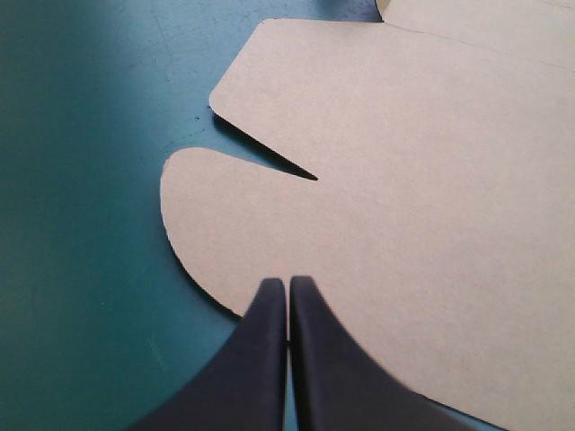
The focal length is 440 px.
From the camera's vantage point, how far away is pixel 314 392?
2.65 inches

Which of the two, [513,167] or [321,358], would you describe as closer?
[321,358]

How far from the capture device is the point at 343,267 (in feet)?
0.756

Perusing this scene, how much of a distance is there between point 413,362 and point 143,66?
0.798ft

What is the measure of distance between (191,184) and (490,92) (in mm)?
206

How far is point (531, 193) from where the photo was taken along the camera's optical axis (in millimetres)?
261

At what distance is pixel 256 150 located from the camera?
0.892 ft

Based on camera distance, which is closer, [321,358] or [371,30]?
[321,358]

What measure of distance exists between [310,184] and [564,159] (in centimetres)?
15.9

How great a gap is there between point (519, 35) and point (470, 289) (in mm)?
211

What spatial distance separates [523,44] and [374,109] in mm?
135

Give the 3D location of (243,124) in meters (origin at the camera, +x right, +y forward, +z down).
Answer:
(-0.025, 0.274, -0.043)

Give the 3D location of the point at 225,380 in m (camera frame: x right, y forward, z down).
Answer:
(-0.009, 0.071, 0.030)

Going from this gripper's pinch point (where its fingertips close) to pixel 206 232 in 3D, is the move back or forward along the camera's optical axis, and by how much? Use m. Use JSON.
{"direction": "forward", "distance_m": 0.116}

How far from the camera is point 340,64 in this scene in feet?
1.000

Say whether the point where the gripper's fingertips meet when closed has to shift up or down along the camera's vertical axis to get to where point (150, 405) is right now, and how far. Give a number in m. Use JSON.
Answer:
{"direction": "down", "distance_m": 0.062}

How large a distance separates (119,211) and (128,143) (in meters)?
0.044

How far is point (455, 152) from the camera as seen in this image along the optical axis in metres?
0.273

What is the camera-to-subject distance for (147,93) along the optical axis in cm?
28.8

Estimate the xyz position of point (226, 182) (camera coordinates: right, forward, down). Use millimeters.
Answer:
(-32, 252, -6)

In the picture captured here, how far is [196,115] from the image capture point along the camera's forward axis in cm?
28.2

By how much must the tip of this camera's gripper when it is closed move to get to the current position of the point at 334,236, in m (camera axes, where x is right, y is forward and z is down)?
(0.026, 0.119, -0.008)

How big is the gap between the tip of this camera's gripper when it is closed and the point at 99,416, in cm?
12.8

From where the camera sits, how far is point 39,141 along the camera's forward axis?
0.869 feet
